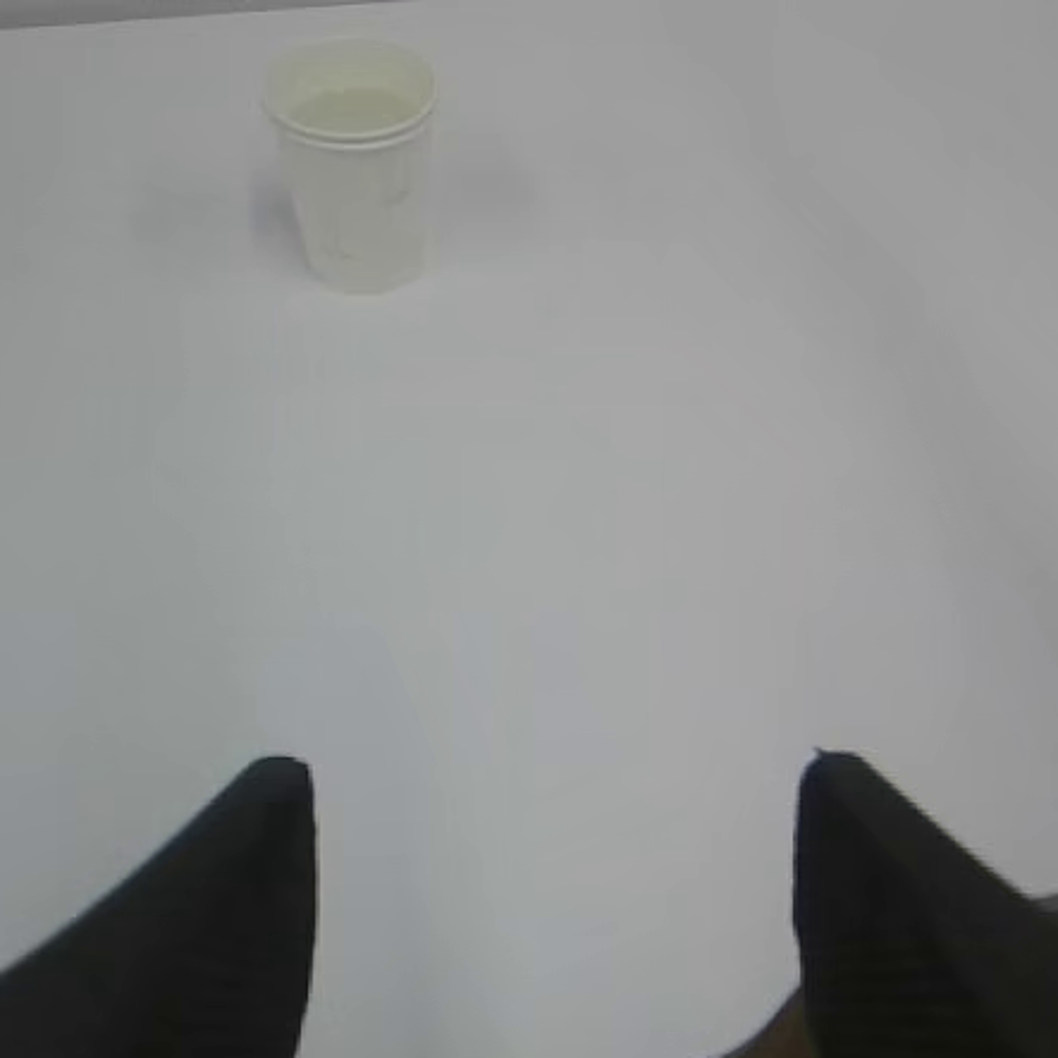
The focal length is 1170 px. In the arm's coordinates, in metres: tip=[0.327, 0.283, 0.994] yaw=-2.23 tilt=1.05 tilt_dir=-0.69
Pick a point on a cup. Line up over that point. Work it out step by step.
Cup: pixel (357, 163)
Spot straight below the gripper: below the picture
Error right in the picture ≈ -0.068 m
Error up in the picture ≈ 0.361 m
Picture right, in the arm's axes = (cos(yaw), sin(yaw)) = (cos(-2.23), sin(-2.23)) = (-0.612, -0.790)
Picture up, in the arm's axes = (-sin(yaw), cos(yaw)) = (0.790, -0.612)
Move = error right * picture right + error up * picture up = -0.068 * (-0.612, -0.790) + 0.361 * (0.790, -0.612) = (0.327, -0.167) m
Goal = tip + move = (0.327, 0.283) + (0.327, -0.167) = (0.654, 0.116) m
Distance to move = sqrt(0.327^2 + (-0.167)^2) = 0.367 m
Lined up already (within 0.02 m)? 0.367 >= 0.02, so no
